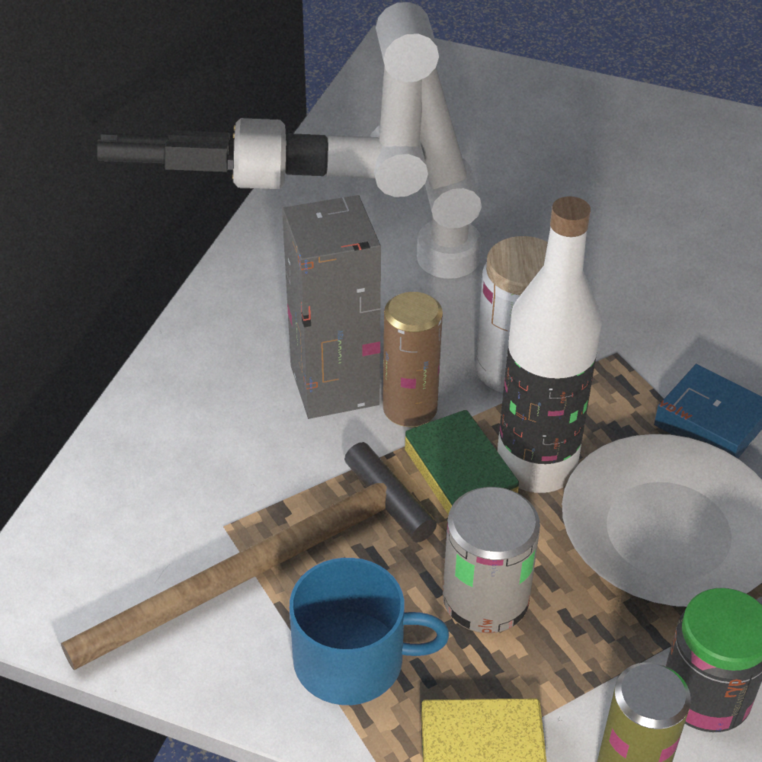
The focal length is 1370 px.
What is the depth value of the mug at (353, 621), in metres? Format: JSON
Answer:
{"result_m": 1.15}
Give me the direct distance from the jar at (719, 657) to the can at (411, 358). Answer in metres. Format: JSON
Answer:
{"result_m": 0.39}
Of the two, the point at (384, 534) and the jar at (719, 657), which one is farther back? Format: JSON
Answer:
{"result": "point at (384, 534)"}
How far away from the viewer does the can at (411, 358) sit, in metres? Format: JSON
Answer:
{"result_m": 1.24}
